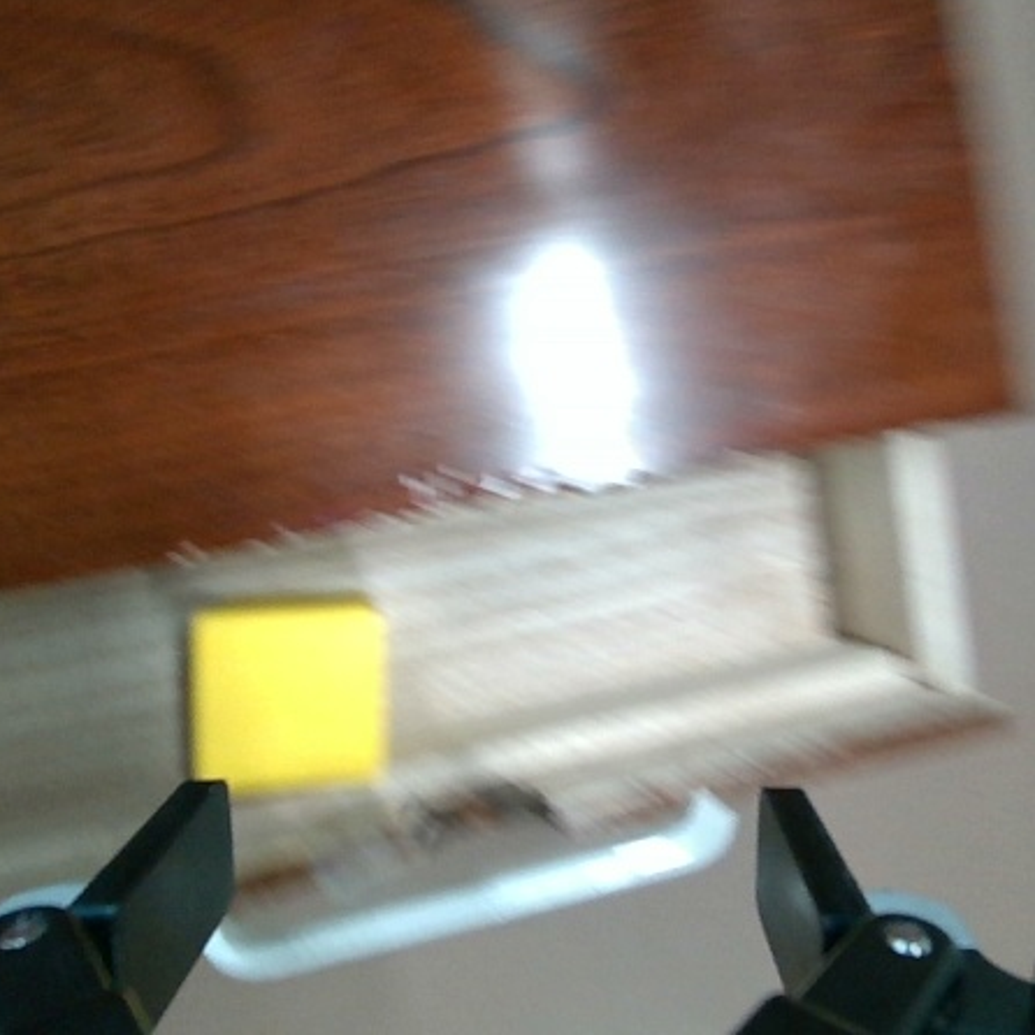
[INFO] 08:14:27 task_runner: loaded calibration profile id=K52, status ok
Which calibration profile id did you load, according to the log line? K52
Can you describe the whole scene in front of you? I'm looking down at a glossy reddish-brown wooden surface with a bright light reflected in it, and below it a pale wooden drawer is pulled out. A yellow block sits inside the drawer, which has a light-coloured, bar-shaped handle on its front. My two dark gripper fingers show at the bottom corners, and the picture is somewhat blurred.
Width across the block near (x=288, y=692), please. around 0.056 m
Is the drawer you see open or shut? Open
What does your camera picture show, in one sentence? It shows a blurry view of a wooden drawer with a yellow block in it, beneath a shiny reddish-brown wooden top, with my gripper fingers at the bottom.
Estimate depth: the handle near (x=511, y=880). around 0.281 m
